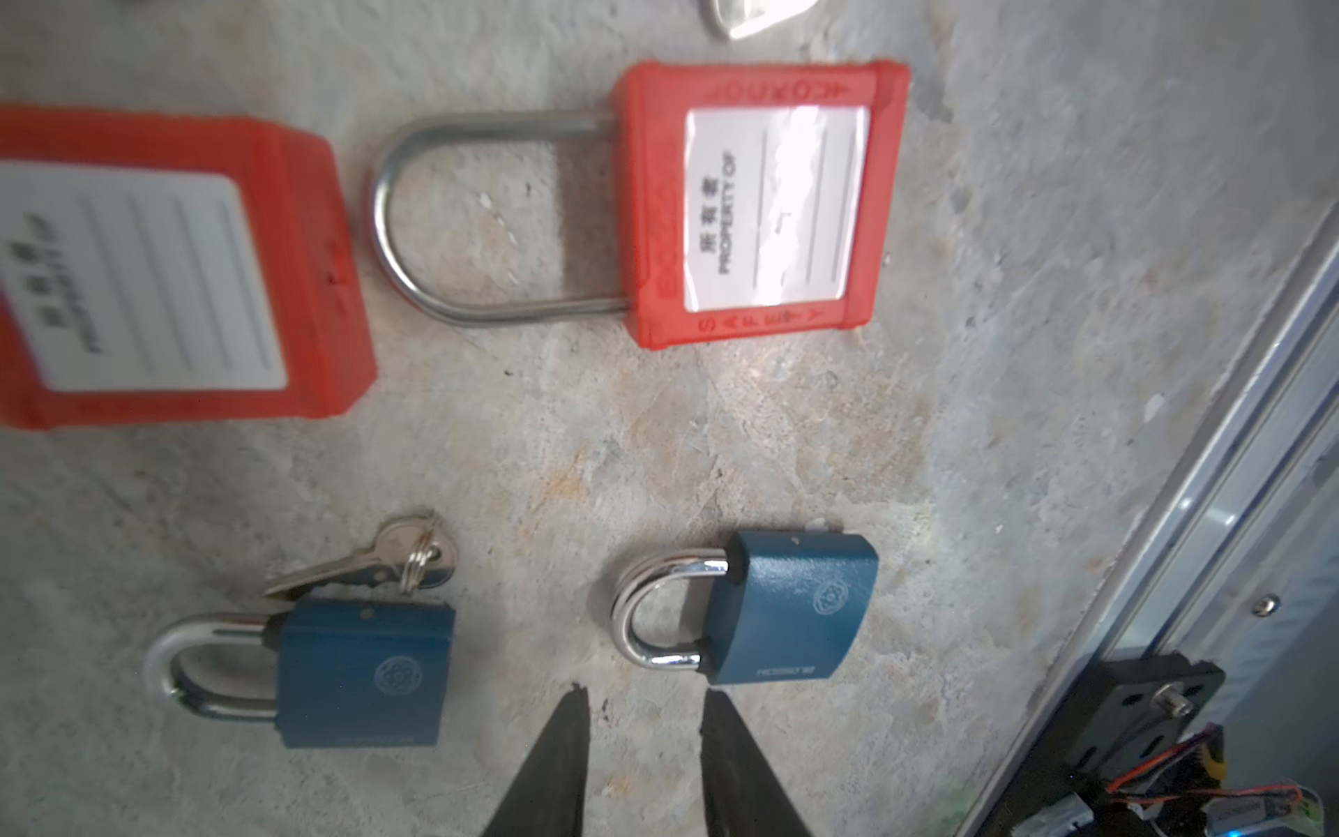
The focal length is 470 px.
Moving the small key at x=411, y=553 which way, left or right, would make it more off-centre in the picture?
Answer:
left
If this image were split down the middle into two tiles, which tile would lack the small key at x=411, y=553, right or left?
Answer:
right
Suppose a caption reads 'the steel shackle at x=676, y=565 appears on the right side of the blue padlock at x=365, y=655'. Is the caption correct?
Answer:
yes
Along the image's horizontal, which way should someone push the blue padlock to move it toward the steel shackle, right or left?
Answer:
right
